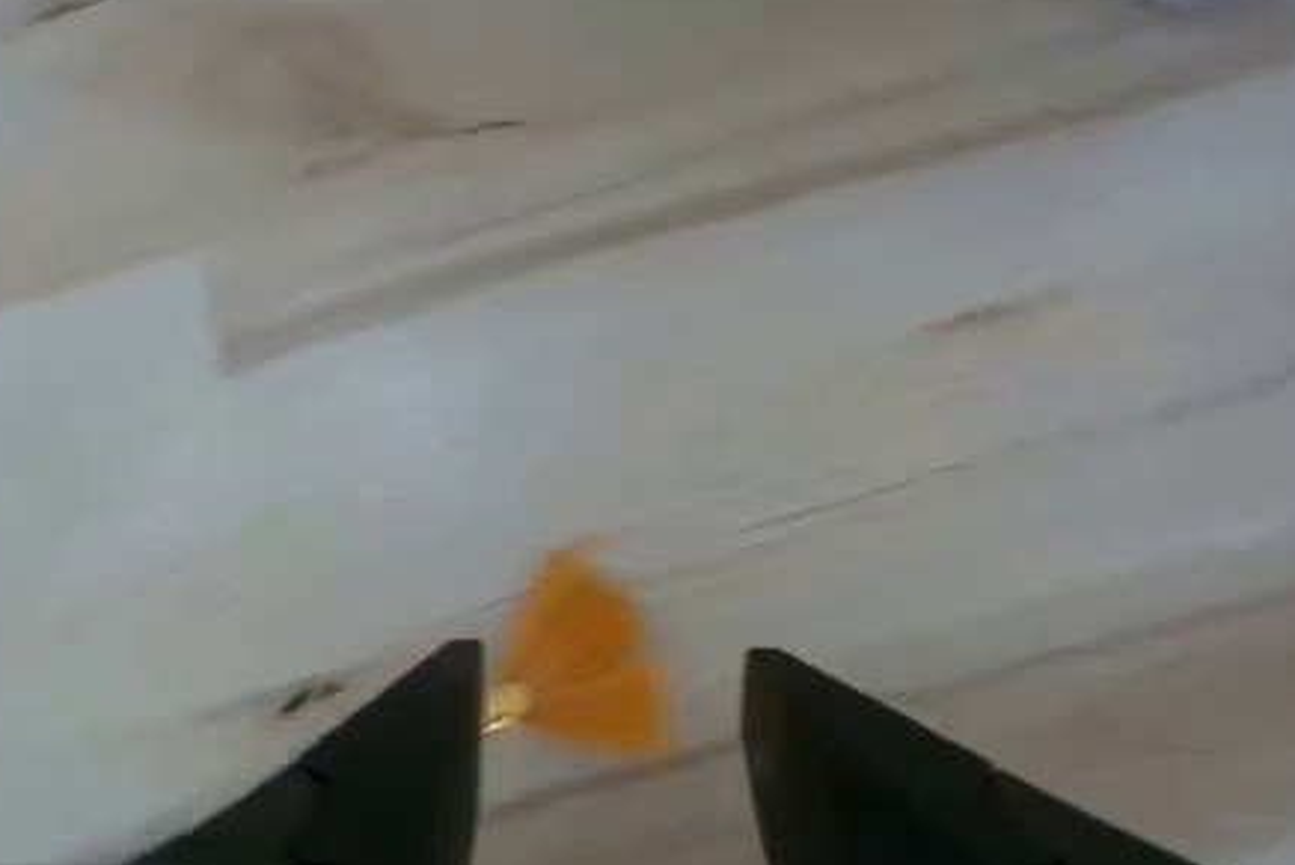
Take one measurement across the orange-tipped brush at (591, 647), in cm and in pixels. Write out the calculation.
Physical size ≈ 2.6 cm
Endpoints: (577, 743), (602, 579)
Size in pixels = √((602 - 577)² + (743 - 579)²) = 166 px
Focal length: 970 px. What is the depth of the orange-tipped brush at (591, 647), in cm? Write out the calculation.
Depth = focal length · physical size / size in pixels = 970 · 2.6 / 166 = 15.2 cm
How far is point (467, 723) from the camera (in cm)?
8.9
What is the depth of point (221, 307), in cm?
15.3
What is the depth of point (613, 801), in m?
0.15
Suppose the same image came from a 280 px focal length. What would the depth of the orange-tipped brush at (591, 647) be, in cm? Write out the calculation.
Depth = focal length · physical size / size in pixels = 280 · 2.6 / 166 = 4.4 cm
